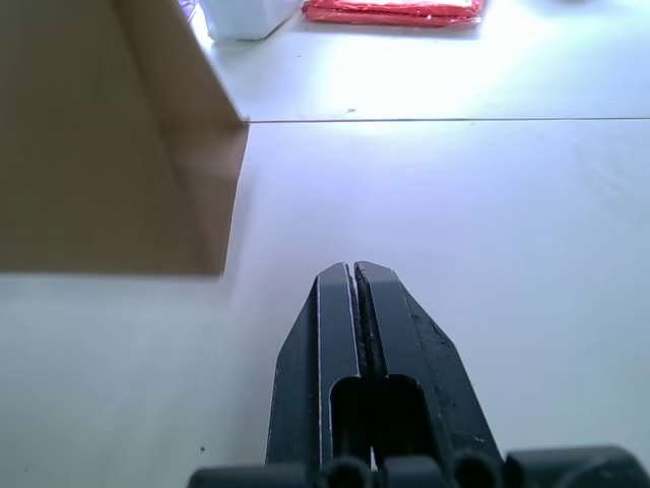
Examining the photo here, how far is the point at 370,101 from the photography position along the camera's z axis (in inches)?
12.77

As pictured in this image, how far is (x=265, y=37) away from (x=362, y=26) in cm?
10.3

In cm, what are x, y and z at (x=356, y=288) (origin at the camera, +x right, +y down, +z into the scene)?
(0.7, 0.9, 8.1)

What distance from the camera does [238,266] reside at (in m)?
0.221

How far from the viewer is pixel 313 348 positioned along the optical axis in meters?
0.067

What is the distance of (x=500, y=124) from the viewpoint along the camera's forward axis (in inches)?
11.44

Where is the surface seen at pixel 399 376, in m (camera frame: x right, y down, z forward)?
(0.012, 0.020, 0.061)

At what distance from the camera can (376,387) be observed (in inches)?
2.45

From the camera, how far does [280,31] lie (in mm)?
432

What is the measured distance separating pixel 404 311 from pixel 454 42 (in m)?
0.391

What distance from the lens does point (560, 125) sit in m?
0.286

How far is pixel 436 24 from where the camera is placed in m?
0.403

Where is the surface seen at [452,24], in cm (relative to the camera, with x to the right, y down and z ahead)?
(13.5, -22.4, 40.5)

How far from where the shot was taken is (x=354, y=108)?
0.317m

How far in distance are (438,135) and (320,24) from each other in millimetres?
236
